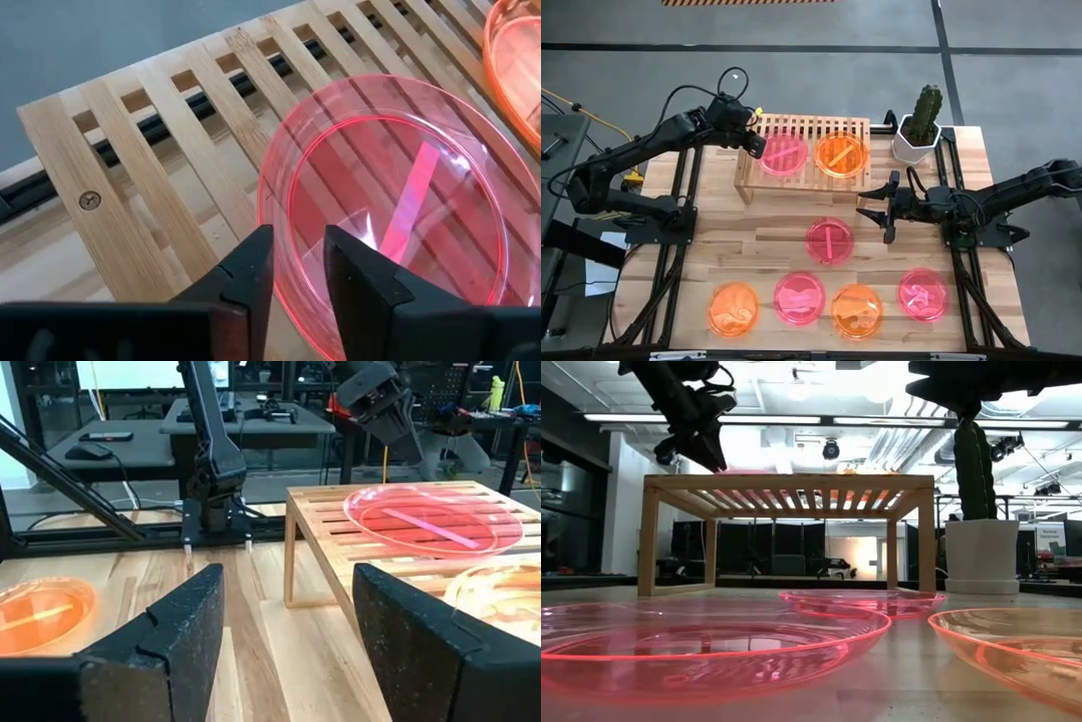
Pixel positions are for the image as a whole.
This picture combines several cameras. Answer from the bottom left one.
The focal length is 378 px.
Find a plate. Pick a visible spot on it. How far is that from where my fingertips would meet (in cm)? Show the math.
Where the fingertips would meet: at (293, 578), depth ≈ 10.9 cm
Plate: at (434, 520), depth ≈ 36.6 cm
Forward = object depth - fingertip depth = 36.6 - 10.9 = 25.7 cm
Right of the fingertips ≈ 16.2 cm
Down from the fingertips ≈ -1.2 cm
Distance = √(forward² + right² + down²) = √(25.7² + 16.2² + (-1.2)²) = 30.4 cm
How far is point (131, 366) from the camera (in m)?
2.837
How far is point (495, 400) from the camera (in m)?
2.614
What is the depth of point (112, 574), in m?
0.581
